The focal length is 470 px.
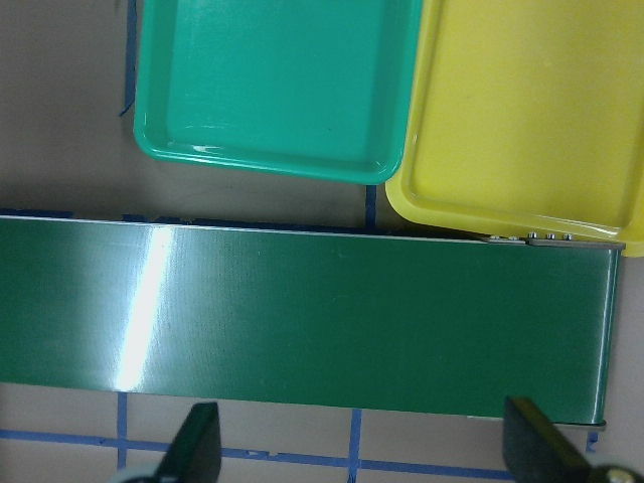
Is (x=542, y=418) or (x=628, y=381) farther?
(x=628, y=381)

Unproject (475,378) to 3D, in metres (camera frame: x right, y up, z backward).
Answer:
(0.128, -0.116, -0.395)

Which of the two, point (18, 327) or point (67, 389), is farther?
point (67, 389)

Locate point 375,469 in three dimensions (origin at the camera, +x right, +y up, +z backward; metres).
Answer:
(0.053, -0.235, -0.482)

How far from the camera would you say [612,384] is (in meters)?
0.461

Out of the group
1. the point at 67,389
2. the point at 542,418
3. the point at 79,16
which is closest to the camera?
the point at 542,418

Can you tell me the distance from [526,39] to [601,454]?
16.26 inches

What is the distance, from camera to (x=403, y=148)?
41.9cm

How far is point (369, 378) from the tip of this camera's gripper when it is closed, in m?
0.249

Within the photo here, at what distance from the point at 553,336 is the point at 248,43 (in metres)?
0.379

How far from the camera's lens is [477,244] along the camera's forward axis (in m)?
0.387

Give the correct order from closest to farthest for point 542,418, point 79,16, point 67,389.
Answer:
point 542,418 → point 79,16 → point 67,389

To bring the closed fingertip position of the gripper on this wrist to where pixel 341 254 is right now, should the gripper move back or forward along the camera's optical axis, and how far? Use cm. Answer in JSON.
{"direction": "forward", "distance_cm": 23.3}

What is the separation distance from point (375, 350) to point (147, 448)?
0.918 feet

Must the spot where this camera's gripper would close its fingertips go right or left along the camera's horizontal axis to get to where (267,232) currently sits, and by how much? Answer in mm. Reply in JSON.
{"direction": "left", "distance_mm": 60}

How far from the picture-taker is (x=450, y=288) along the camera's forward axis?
1.282 feet

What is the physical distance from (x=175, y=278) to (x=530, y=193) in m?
0.336

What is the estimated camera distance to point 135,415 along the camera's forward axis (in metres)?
0.491

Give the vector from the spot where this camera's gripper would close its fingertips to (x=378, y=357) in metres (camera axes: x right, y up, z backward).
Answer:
(0.035, -0.041, -0.238)

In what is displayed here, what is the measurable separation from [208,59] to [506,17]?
0.922 ft

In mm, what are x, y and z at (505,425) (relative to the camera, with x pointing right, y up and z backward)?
(56, -56, -143)

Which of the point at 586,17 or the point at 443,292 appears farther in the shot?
the point at 586,17

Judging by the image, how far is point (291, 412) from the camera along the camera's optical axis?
481 millimetres

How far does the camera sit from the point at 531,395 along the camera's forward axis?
39.3cm

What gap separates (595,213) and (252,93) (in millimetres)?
346

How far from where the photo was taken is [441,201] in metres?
0.448

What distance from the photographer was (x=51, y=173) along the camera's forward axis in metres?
0.471
